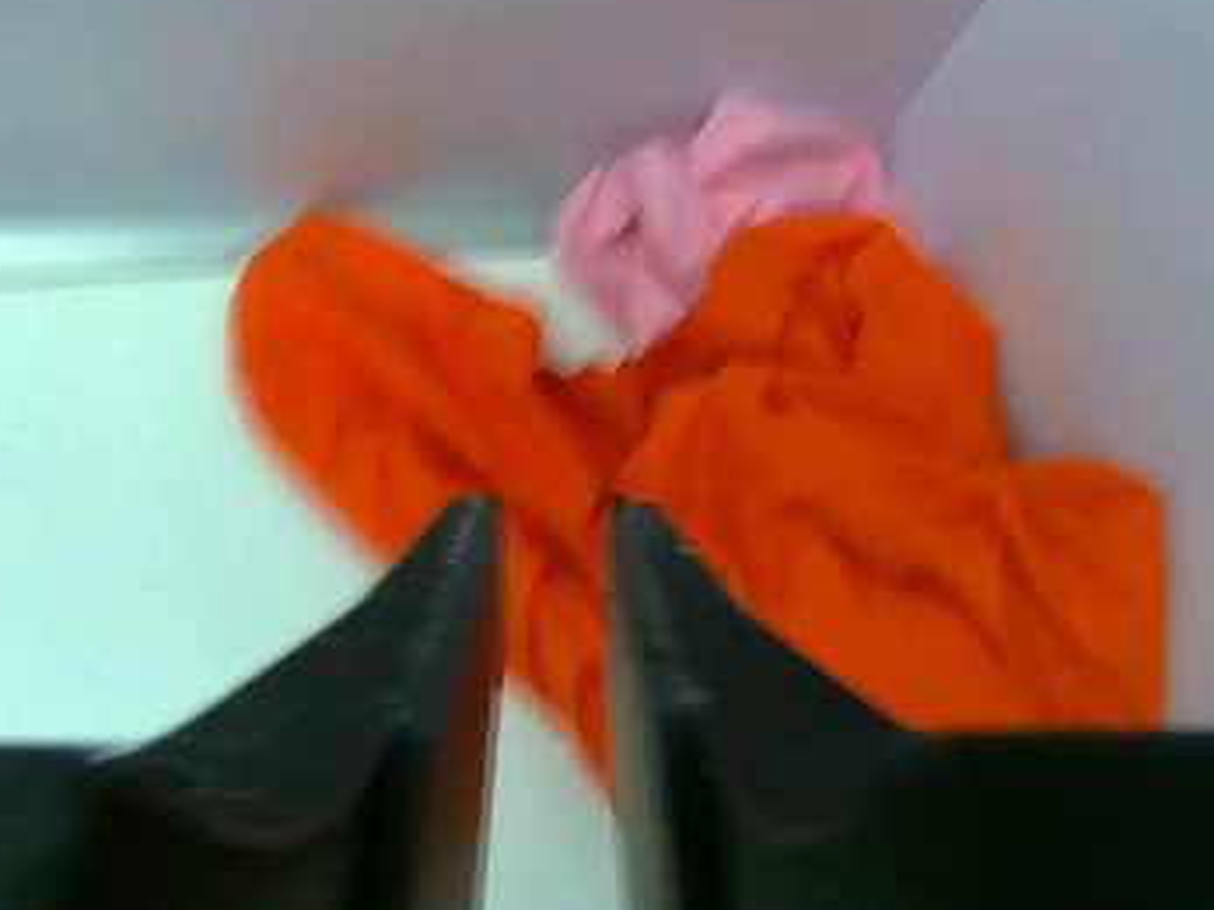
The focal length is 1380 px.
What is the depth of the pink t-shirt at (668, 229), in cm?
54.0
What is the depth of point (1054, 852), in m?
0.03
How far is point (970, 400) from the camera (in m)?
0.46
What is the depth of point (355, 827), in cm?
6.0
